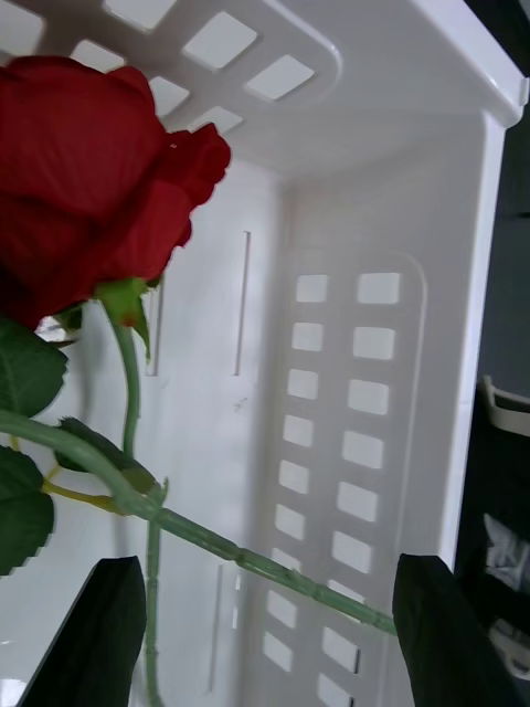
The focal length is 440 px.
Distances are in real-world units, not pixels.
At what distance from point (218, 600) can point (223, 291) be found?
0.547ft

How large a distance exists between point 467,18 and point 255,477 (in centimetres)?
21.5

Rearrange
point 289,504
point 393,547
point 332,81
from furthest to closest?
point 289,504, point 393,547, point 332,81

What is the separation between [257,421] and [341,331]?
69 millimetres

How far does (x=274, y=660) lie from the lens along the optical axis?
0.768 ft

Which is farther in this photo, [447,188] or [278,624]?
[278,624]

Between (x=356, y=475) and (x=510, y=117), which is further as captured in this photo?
(x=356, y=475)

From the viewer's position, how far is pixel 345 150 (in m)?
0.193

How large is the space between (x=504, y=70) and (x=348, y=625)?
238mm

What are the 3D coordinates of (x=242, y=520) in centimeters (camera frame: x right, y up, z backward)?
(-0.9, -9.2, -24.0)

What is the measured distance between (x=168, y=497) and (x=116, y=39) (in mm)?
182

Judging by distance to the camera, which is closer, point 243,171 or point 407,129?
point 407,129

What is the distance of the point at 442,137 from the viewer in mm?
172

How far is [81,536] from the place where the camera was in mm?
184

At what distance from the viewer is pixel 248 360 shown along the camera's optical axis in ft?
0.759

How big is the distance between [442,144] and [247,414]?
0.507 ft

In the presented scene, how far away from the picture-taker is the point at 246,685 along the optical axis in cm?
24.6

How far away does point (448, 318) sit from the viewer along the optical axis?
173 mm

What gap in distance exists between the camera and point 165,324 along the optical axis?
0.199m

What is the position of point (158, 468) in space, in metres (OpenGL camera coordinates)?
(-0.047, -0.054, -0.204)

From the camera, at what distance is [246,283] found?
225 mm

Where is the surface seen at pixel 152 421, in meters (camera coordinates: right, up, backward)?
(-0.049, -0.031, -0.200)

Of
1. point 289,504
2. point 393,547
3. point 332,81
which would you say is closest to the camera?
point 332,81
